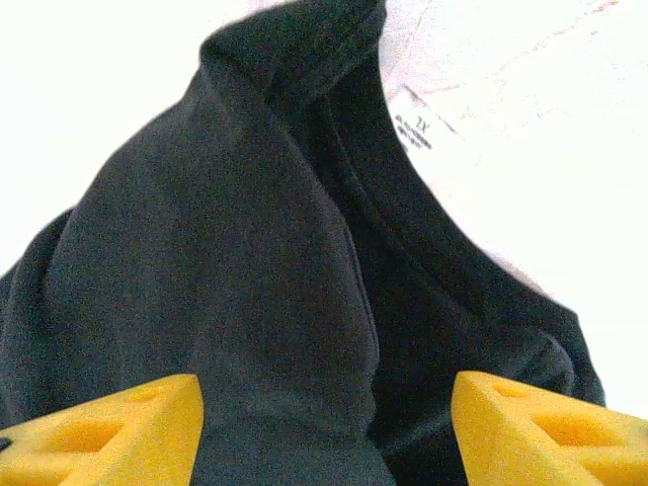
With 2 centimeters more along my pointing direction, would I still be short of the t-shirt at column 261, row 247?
Yep.
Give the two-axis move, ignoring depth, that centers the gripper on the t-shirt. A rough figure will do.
2 centimeters to the left and 2 centimeters up.
